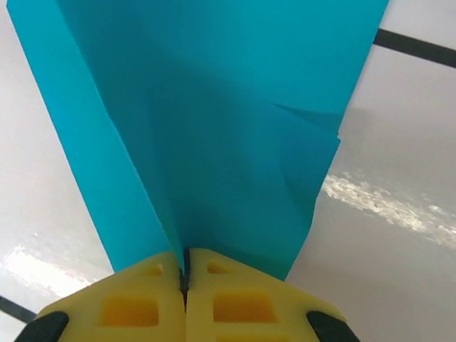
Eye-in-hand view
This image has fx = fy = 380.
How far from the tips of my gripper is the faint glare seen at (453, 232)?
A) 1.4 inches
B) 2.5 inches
B
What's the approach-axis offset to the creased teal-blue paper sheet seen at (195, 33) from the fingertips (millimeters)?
27 millimeters
